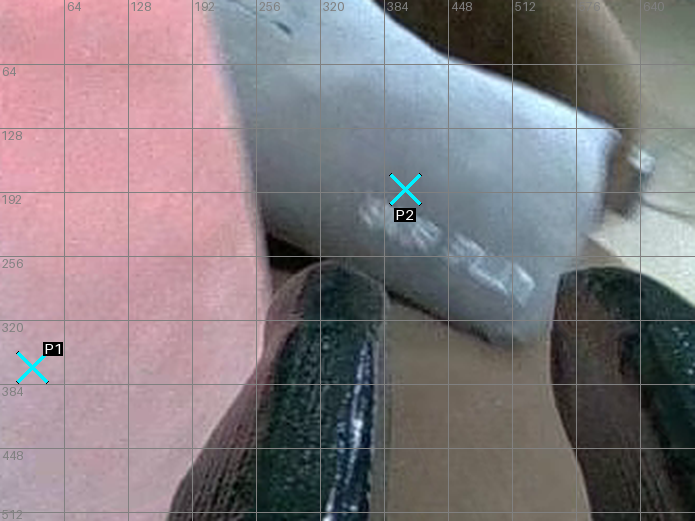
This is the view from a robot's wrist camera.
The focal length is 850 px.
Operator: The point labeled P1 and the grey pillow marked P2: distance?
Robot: about 38.5 cm
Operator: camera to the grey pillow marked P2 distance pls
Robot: about 66.0 cm
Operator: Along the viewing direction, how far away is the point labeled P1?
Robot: about 32.2 cm
